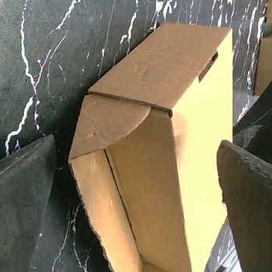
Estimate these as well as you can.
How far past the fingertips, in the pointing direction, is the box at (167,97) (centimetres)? Roughly 1.6 centimetres ahead of the tips.
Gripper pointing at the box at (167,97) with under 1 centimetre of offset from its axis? No.
